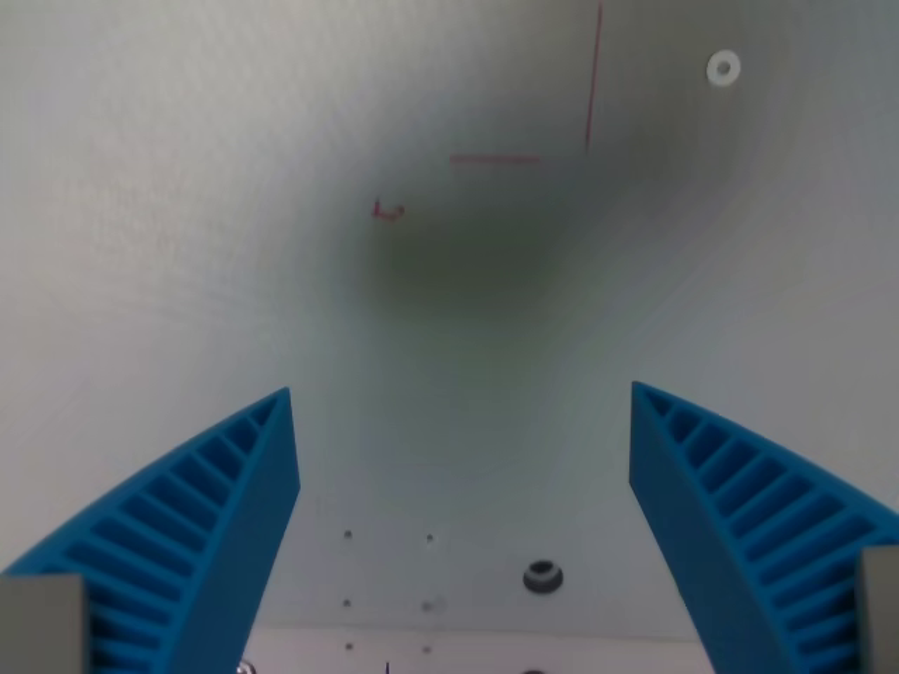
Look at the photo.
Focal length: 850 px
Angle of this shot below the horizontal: 70°
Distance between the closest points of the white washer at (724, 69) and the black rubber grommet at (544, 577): 206mm
